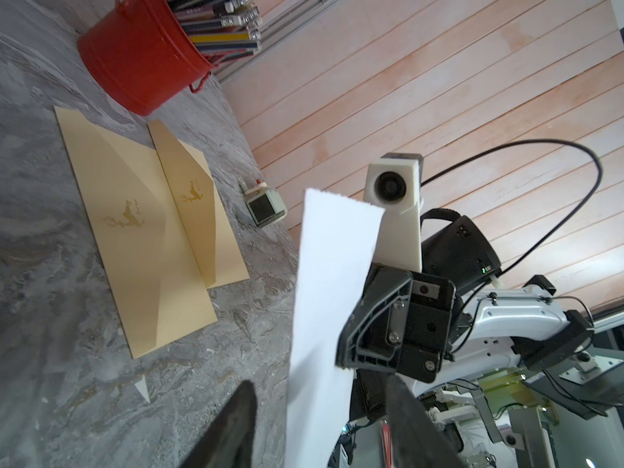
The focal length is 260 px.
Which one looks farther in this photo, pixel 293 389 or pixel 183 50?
pixel 183 50

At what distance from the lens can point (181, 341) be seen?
258mm

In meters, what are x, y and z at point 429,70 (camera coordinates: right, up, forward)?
(0.300, 0.390, 0.664)

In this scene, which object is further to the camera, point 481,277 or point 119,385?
point 481,277

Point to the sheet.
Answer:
[331,263]

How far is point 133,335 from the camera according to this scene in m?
0.220

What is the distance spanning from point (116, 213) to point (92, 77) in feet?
0.531

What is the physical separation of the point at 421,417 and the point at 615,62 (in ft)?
3.169

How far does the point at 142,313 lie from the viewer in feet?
0.767

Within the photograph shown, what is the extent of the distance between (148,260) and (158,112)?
0.239m

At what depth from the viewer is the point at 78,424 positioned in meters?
0.166

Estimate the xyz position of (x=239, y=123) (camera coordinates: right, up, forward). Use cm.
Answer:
(-20.5, 29.4, 76.4)

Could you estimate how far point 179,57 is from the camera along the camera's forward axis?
298mm

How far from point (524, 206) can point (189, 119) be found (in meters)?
0.801

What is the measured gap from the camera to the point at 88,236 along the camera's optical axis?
0.222 meters

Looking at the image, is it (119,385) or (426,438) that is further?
(119,385)

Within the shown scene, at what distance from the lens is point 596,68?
0.605m

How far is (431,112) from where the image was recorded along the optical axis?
26.66 inches
